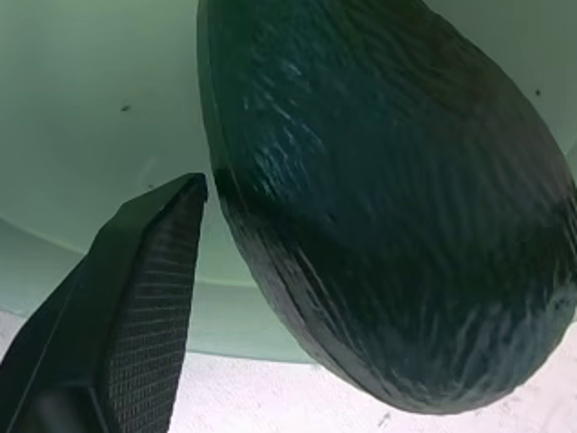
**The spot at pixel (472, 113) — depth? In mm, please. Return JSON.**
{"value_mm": 109}

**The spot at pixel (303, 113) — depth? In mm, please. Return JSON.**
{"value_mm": 110}

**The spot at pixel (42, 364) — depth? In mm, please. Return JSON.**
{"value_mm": 85}

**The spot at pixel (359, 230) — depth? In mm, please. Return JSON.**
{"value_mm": 108}

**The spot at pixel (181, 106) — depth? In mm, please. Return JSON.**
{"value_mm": 155}

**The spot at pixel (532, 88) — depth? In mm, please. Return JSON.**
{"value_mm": 155}

